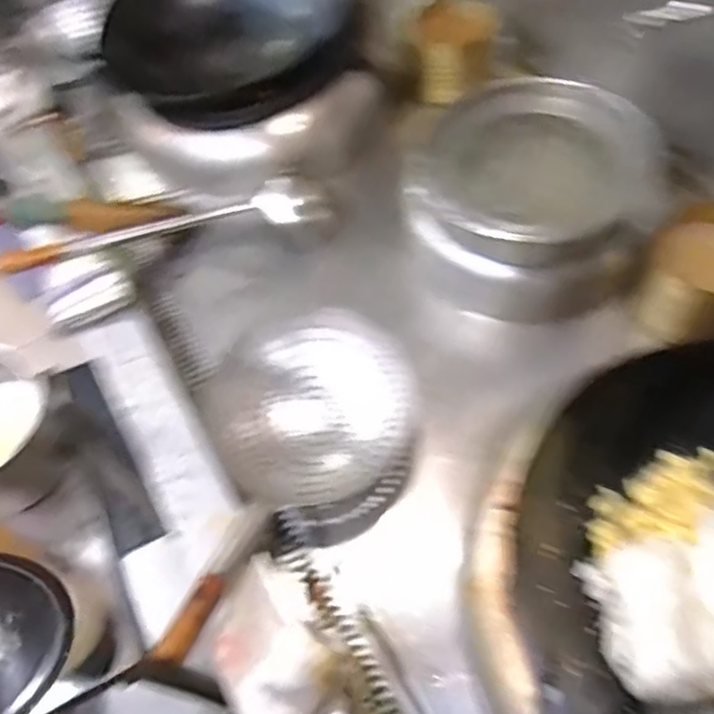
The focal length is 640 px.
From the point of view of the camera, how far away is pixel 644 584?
1.891 ft

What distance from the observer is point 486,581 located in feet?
2.17

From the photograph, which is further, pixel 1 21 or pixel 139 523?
pixel 1 21

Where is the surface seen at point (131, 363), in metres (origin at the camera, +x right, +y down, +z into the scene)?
(-0.316, 0.009, 0.901)

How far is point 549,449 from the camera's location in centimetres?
61.7

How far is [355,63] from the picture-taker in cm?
108.2

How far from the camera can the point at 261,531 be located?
71.6cm

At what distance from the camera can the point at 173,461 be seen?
2.631 feet

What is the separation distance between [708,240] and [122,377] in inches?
33.04

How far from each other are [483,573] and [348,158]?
0.79 metres

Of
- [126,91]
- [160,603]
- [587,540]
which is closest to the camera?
[587,540]

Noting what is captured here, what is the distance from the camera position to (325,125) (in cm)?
113.4

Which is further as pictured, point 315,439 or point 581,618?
point 315,439

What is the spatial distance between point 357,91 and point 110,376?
0.63 meters

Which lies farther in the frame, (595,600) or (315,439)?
(315,439)

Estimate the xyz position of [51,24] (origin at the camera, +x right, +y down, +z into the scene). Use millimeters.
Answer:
(-637, -692, 1338)

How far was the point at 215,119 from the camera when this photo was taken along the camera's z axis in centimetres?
110.0

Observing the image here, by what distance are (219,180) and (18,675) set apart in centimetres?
88.0

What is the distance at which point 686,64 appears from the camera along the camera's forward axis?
3.442ft

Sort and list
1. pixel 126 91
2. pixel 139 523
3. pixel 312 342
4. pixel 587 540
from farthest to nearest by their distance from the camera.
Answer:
pixel 126 91
pixel 312 342
pixel 139 523
pixel 587 540

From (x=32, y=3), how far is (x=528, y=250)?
119.2 centimetres

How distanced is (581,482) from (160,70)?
1106 mm

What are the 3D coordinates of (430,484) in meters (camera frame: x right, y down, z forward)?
(0.137, 0.238, 1.207)
